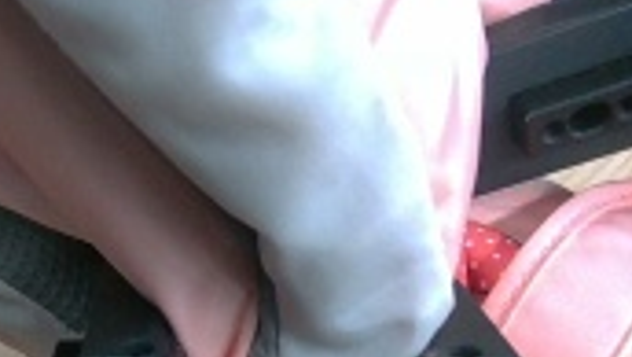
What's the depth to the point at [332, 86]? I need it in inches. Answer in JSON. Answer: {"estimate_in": 2.6}
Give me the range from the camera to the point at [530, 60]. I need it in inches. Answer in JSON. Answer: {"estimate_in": 5.2}
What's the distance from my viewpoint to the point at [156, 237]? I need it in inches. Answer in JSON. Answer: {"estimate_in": 3.1}
